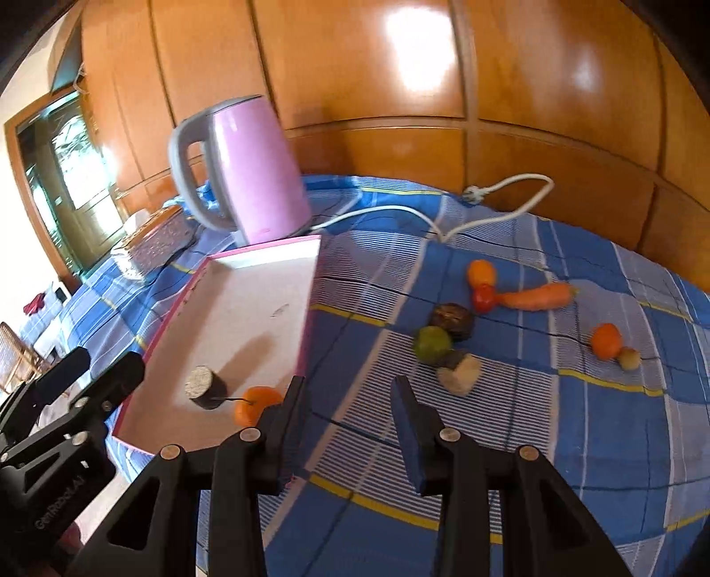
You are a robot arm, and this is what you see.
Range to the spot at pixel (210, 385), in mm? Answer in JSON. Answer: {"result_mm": 202}
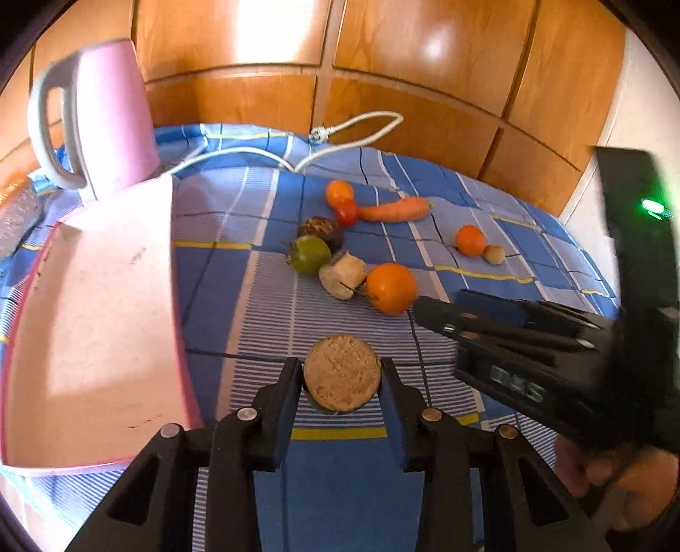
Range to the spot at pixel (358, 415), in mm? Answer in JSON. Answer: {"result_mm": 145}
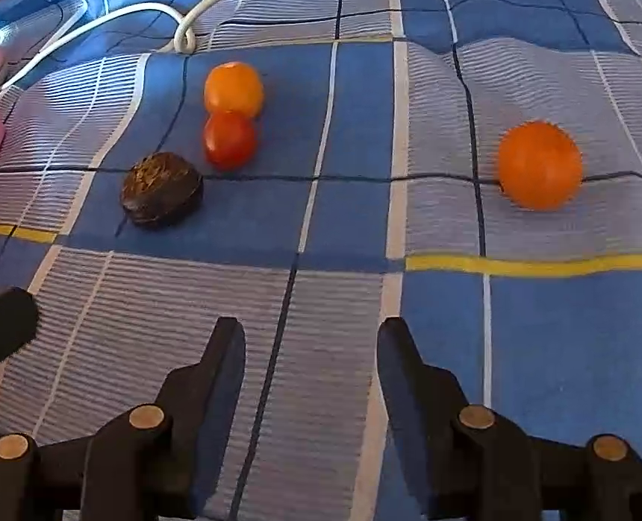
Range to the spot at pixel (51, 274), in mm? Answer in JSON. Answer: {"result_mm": 204}
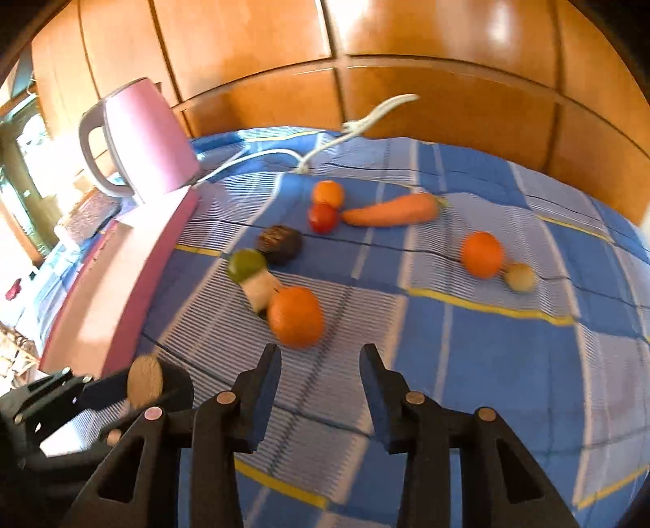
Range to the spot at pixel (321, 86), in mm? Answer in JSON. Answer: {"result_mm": 331}
